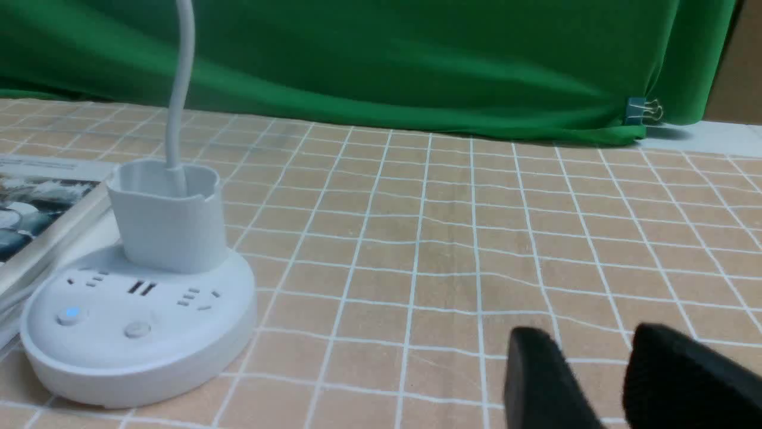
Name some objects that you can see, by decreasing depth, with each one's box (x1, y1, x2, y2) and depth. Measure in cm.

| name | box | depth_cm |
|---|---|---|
| black binder clip | [624, 97, 663, 125] | 63.0 |
| green cloth | [0, 0, 734, 145] | 62.4 |
| book | [0, 155, 115, 300] | 41.2 |
| white desk lamp | [20, 0, 256, 408] | 32.2 |

